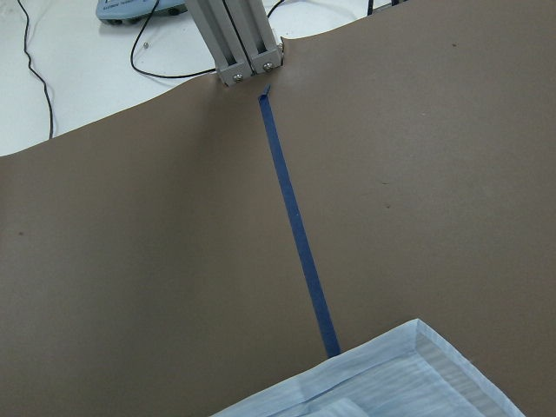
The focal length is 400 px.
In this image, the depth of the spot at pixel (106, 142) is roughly 439 millimetres.
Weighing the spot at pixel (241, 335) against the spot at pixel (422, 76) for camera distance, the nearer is the spot at pixel (241, 335).
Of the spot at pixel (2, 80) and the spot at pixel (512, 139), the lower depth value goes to the spot at pixel (512, 139).
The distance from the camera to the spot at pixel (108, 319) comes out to 342 millimetres.
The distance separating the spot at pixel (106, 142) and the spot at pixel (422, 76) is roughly 331 millimetres.
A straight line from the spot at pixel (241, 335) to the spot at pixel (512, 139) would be 262 millimetres long.
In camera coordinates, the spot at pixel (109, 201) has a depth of 401 millimetres.
